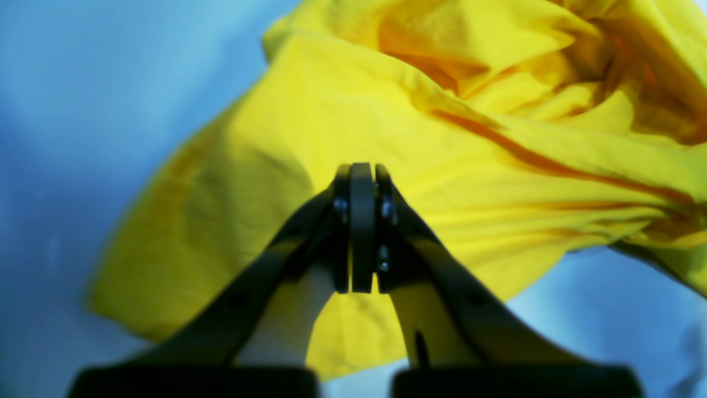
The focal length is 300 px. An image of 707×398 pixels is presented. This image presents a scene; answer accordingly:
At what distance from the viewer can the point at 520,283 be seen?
191mm

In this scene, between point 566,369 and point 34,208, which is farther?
point 34,208

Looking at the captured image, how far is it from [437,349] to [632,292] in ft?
0.685

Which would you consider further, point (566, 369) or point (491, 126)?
point (491, 126)

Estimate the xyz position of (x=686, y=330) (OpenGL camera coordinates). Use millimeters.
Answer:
(216, -85, -193)

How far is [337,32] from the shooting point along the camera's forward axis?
20.5 cm

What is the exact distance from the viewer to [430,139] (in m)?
0.202

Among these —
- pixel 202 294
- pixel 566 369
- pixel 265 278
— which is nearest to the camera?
pixel 566 369

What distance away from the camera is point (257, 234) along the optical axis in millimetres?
173

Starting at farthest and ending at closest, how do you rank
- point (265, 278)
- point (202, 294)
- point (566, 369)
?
point (202, 294)
point (265, 278)
point (566, 369)

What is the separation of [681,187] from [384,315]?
209mm

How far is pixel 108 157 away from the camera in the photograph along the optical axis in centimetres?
18.2

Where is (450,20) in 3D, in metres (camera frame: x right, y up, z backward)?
(0.061, 0.121, -0.200)

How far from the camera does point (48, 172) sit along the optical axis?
175 mm

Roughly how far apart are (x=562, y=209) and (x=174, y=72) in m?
0.272

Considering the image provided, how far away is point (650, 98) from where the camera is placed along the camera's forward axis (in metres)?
0.215

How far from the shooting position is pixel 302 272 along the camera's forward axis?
77 mm

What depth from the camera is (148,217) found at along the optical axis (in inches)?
6.90

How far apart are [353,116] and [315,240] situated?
0.439 ft

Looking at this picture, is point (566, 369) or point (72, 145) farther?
point (72, 145)

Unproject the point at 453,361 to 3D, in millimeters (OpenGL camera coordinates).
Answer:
(19, -32, -59)

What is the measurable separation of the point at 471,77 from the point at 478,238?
0.110 m

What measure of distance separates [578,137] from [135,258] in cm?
28.6
